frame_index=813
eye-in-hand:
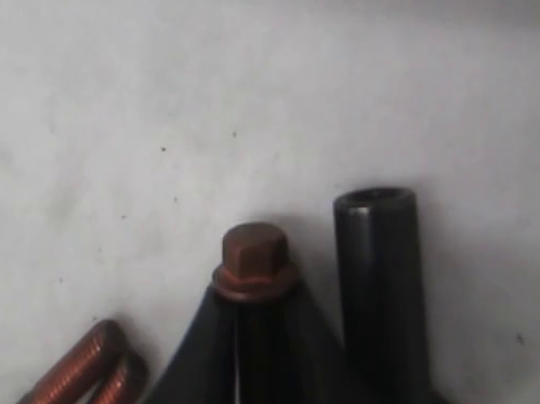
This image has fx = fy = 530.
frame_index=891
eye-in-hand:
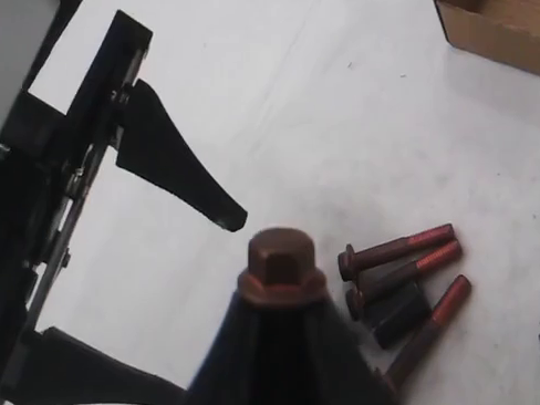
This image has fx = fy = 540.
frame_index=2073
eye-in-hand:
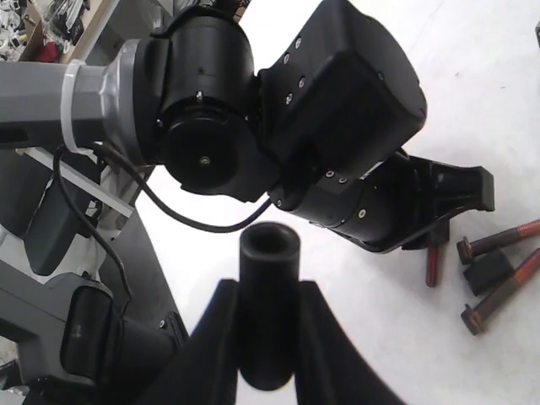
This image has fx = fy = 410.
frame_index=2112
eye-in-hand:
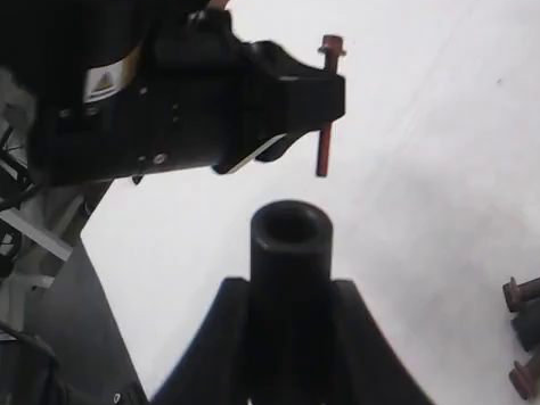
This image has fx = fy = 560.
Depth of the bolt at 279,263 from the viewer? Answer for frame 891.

11 centimeters.

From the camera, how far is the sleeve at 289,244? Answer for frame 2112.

10 centimeters.

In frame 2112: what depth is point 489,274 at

39 centimeters.

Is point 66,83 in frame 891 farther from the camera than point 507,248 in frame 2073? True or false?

True.

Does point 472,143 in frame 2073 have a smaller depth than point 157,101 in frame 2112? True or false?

False.

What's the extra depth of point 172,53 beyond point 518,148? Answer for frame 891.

21 centimeters.

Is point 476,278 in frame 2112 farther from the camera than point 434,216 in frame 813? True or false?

True.

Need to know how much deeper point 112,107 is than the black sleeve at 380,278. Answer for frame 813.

2 centimeters.

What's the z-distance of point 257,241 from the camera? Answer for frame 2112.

10 centimeters.

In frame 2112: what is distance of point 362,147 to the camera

52 centimeters.

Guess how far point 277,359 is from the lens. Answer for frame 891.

11 centimeters.

